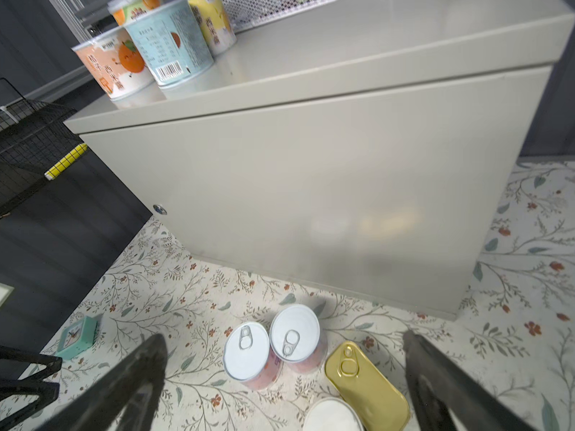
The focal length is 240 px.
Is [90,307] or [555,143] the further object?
[90,307]

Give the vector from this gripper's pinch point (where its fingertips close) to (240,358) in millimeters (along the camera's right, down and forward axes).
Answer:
(-66, 144, 257)

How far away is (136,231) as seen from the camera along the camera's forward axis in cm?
79.7

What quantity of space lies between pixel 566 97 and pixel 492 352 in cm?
44.3

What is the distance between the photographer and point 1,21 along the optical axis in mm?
505

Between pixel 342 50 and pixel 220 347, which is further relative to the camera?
pixel 220 347

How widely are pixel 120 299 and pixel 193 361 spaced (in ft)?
0.94

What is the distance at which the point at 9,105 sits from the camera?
50.9 centimetres

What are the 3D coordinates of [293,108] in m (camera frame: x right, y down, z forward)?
(0.005, -0.084, 0.200)

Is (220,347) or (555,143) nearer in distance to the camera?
(220,347)

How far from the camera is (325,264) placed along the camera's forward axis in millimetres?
372

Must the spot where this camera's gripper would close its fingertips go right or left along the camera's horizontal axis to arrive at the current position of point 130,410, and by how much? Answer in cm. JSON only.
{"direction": "left", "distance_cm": 5.0}

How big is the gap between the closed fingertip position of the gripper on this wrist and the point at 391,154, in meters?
0.17

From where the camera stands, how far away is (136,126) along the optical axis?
0.30m

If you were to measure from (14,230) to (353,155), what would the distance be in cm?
76.1

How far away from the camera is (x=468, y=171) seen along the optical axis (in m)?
0.18

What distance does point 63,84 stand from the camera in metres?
0.59

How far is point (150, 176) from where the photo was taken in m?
0.38

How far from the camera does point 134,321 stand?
1.736 ft

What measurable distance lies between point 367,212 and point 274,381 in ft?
0.93

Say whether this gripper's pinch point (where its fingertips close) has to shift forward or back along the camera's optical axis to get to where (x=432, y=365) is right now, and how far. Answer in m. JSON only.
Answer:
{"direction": "back", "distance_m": 0.019}

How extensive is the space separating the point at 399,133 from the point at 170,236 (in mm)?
659

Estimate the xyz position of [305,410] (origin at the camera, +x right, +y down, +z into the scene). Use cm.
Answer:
(2.5, 25.3, 34.1)

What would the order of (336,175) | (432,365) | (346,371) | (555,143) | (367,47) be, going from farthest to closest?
(555,143)
(346,371)
(336,175)
(367,47)
(432,365)

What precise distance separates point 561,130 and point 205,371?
0.78m

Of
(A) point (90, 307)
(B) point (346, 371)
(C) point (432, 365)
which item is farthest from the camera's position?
(A) point (90, 307)

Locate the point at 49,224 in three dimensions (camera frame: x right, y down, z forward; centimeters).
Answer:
(-59.4, 2.0, 60.3)
